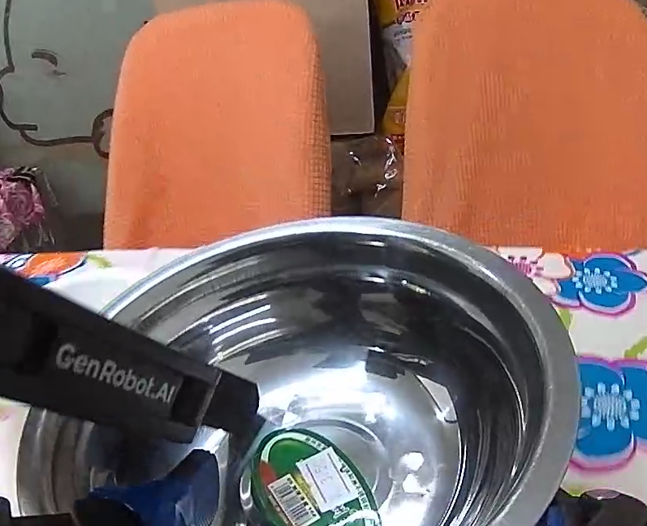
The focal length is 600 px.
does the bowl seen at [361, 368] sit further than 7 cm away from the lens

yes

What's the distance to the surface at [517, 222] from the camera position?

78.3 cm

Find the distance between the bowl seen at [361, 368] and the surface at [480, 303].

4.2 cm

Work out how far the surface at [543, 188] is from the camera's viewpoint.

76.5 cm

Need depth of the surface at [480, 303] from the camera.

14.6 cm

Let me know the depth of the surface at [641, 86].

70.7 cm

